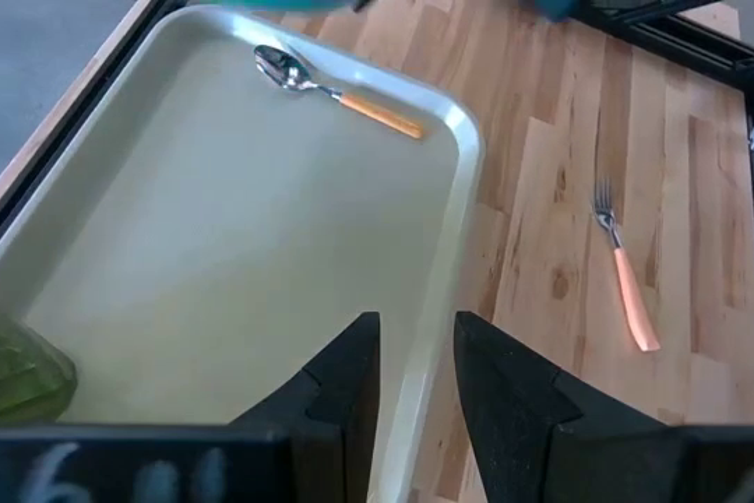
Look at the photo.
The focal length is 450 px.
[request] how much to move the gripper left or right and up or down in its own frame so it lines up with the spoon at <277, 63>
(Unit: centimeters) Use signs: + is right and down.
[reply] [-11.8, -8.2]
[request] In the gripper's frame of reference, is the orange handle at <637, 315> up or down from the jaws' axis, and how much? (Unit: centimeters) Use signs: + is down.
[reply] 16.1
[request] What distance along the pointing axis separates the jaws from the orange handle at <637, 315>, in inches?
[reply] 12.6
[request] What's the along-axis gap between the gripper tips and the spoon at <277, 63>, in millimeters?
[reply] 399
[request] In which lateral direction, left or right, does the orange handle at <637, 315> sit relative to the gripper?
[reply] right
